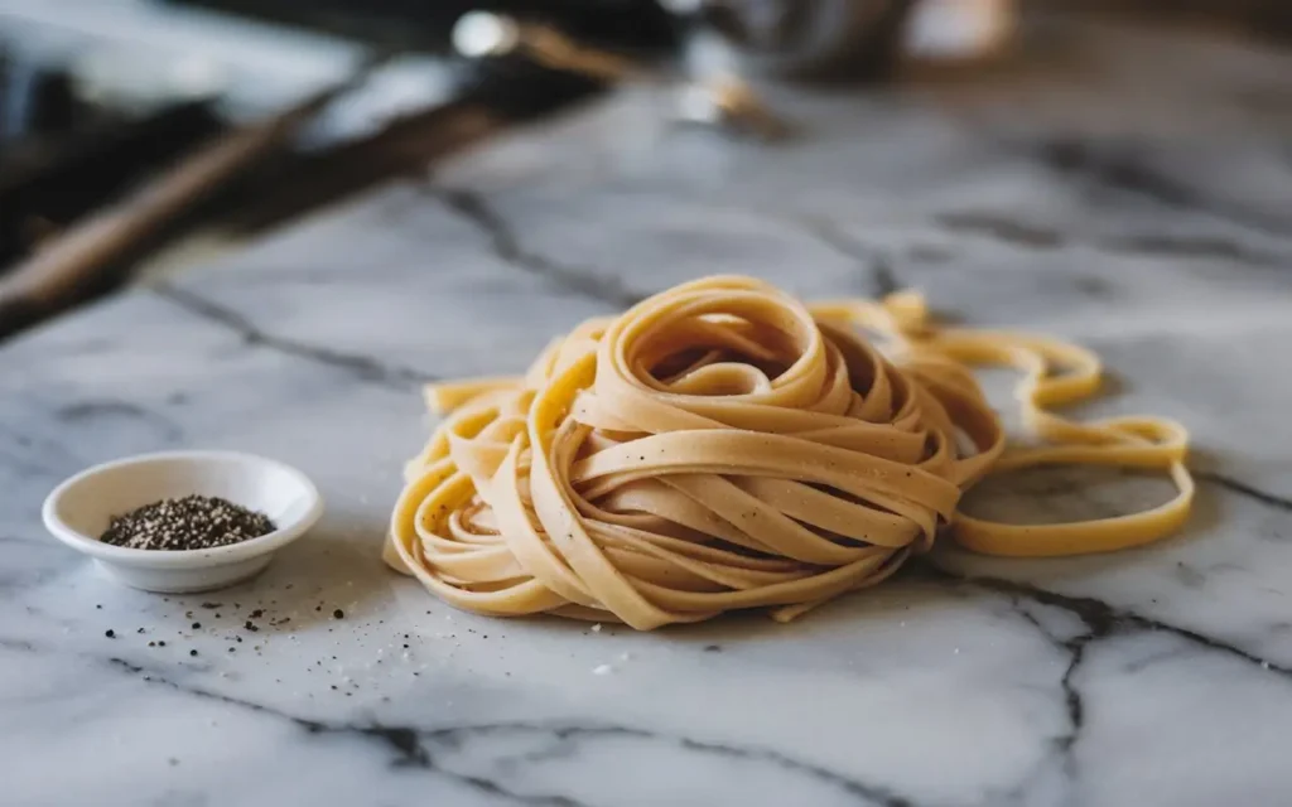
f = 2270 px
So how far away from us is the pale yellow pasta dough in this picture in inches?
~22.0 inches
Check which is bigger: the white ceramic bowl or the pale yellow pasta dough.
the pale yellow pasta dough
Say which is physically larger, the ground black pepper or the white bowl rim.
the white bowl rim
